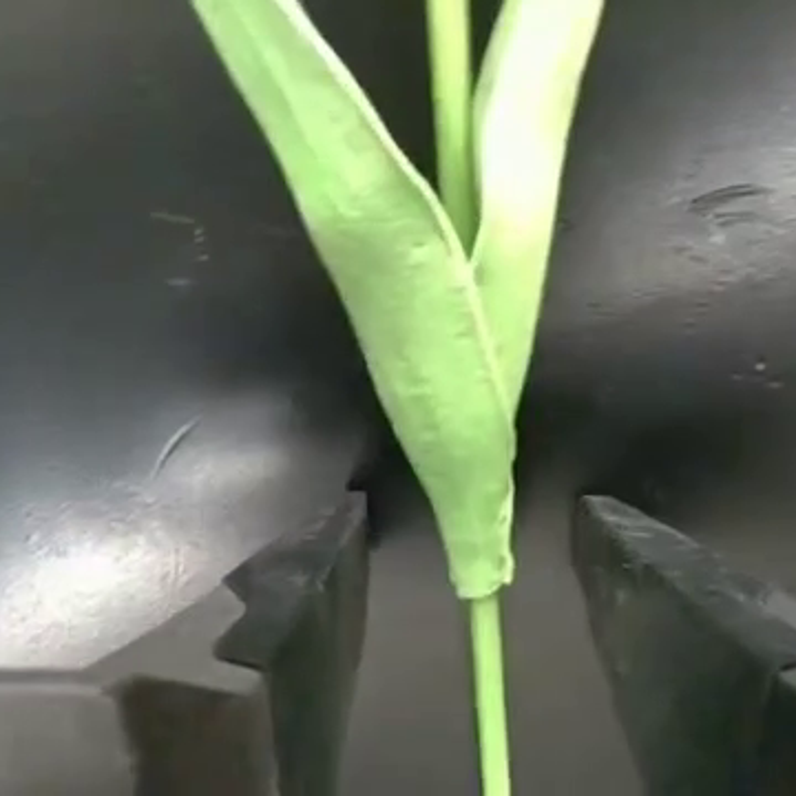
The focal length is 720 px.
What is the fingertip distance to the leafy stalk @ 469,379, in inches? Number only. 1
